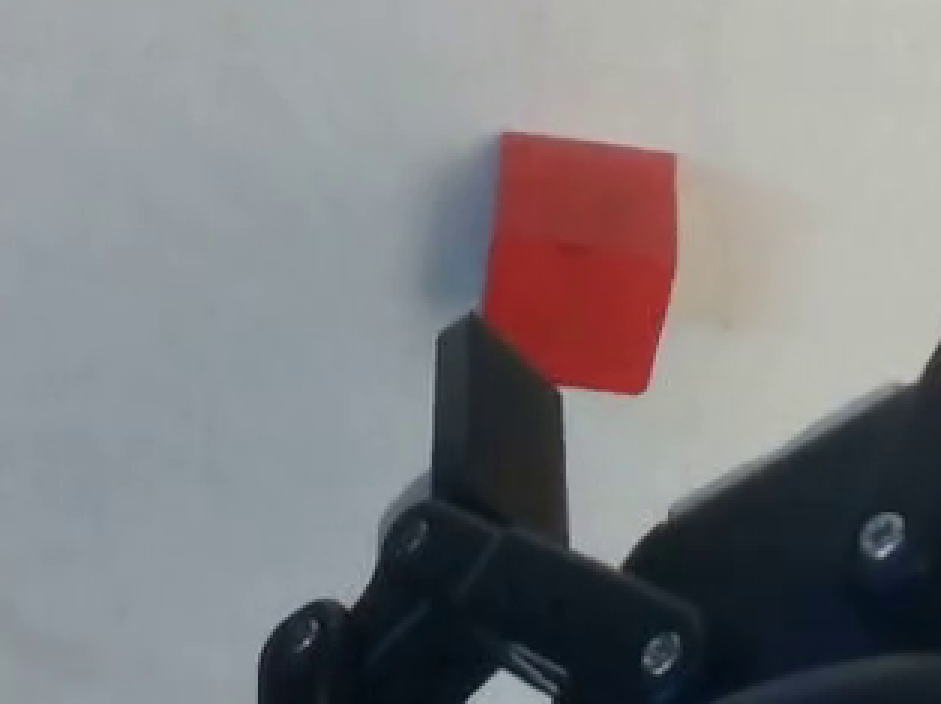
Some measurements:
how wide the red cube is (centimeters)? Answer in JSON.
Answer:
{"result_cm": 4.7}
Depth of the red cube from the viewer (centimeters)? Answer in JSON.
Answer:
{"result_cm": 48.1}
Determine the length of the red cube. (Unit: centimeters) Answer in JSON.
Answer:
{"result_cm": 6.8}
